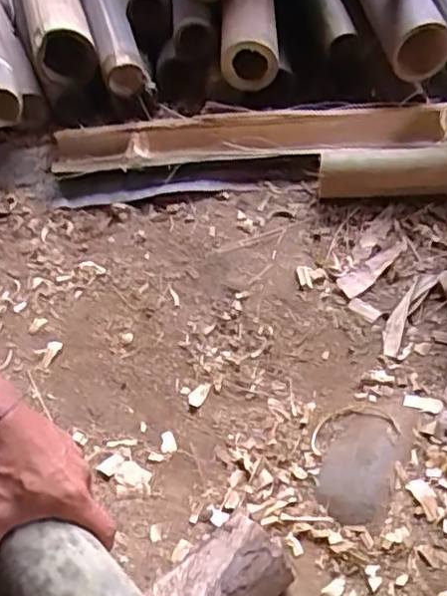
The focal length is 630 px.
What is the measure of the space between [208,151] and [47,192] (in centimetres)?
22.1

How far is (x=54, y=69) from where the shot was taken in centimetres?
89.4

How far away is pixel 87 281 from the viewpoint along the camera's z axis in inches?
31.05

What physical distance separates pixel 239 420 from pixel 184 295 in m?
0.18

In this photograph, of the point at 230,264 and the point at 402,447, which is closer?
the point at 402,447

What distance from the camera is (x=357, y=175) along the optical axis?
2.531 ft

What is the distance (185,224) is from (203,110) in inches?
6.67

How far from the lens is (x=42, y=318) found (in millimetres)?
759

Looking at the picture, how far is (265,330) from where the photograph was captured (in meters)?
0.70

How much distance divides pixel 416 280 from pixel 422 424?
193 millimetres

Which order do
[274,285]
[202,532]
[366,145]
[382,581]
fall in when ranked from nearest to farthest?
[382,581]
[202,532]
[274,285]
[366,145]

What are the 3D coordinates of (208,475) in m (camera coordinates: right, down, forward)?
(-0.014, 0.172, 0.595)

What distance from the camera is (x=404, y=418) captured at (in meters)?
0.59

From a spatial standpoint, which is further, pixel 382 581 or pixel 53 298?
pixel 53 298

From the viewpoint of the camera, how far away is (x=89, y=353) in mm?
720

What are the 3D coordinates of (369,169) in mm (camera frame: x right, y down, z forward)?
(179, -154, 768)

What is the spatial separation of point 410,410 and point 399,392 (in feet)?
0.09

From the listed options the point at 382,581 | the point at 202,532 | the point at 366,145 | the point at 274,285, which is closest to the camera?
the point at 382,581

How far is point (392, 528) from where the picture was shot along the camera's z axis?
528 millimetres

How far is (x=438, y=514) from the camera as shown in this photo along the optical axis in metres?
0.53

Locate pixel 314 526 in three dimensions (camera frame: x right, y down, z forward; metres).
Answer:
(0.081, 0.205, 0.541)

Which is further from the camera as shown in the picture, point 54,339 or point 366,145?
point 366,145
